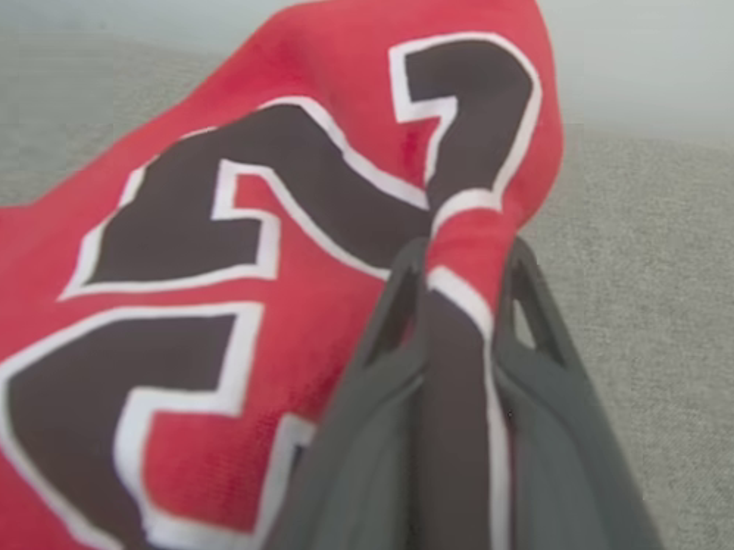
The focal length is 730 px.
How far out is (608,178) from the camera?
288 mm

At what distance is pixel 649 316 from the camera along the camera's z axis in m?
0.229

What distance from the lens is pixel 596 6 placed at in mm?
380

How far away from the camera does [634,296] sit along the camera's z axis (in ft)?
0.774

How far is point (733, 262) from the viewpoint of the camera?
25.6 centimetres

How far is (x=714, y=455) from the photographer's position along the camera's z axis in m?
0.195

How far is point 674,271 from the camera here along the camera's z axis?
0.247m

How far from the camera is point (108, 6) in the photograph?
44.0 cm

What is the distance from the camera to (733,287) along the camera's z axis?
0.805 feet

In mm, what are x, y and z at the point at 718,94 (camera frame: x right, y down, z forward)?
(210, -109, 401)
